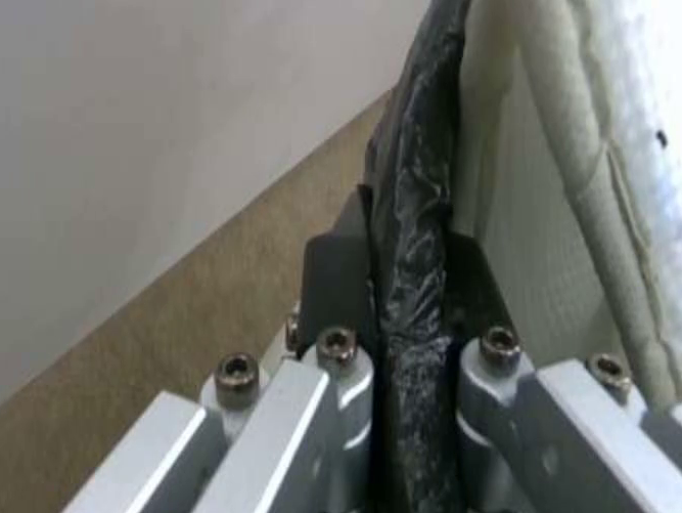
Query: Depth estimate for the crinkled black liner @ (414, 198), please. Give it in inches.
Result: 4.4
Query: Given point (328, 380) and point (201, 84), return the one farther from the camera.
Result: point (201, 84)
Query: Which one is closer to the lens, point (314, 281) or point (619, 395), in this image?
Result: point (619, 395)
